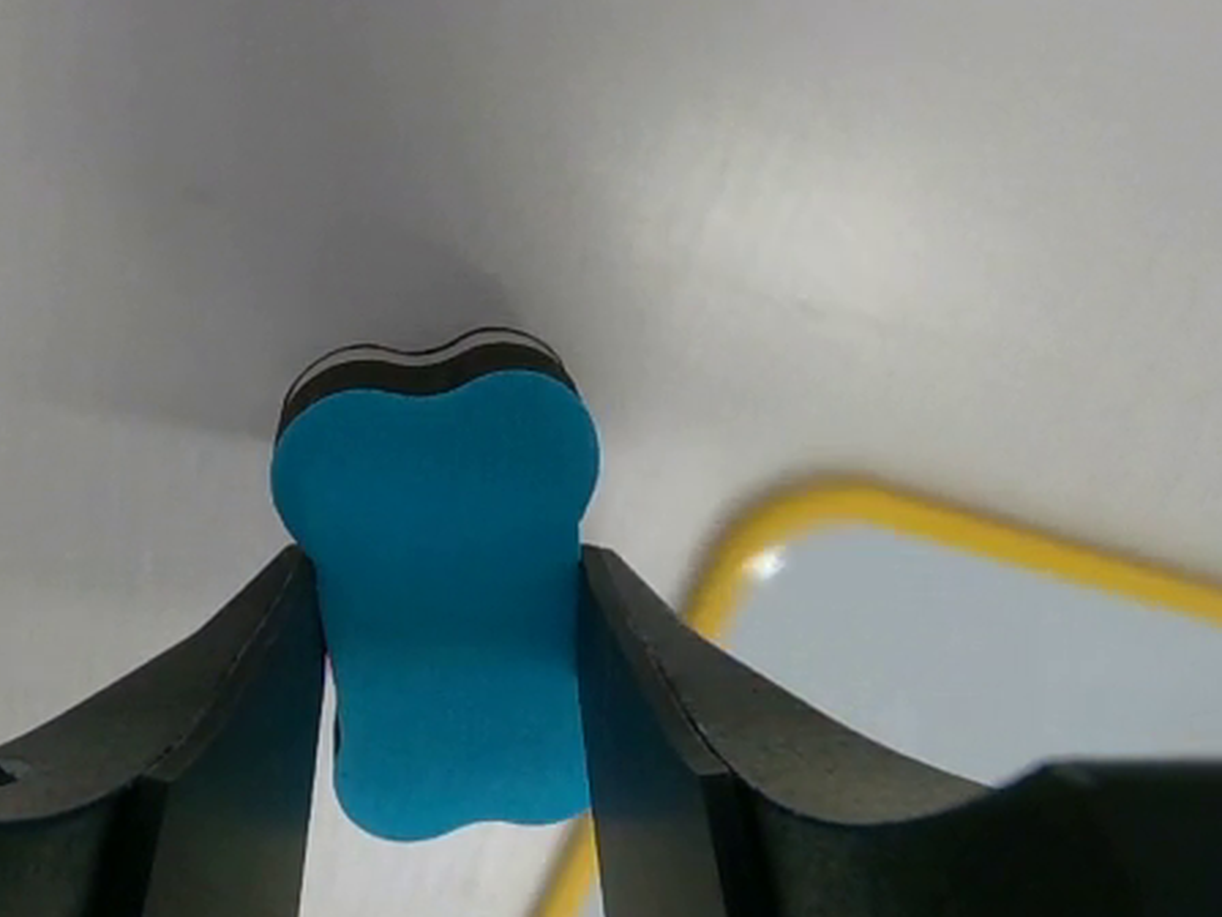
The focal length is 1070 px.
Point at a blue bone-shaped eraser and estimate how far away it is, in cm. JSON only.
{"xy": [432, 473], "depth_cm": 12.9}
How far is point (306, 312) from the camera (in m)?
0.155
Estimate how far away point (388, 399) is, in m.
0.126
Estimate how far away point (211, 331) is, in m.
0.156
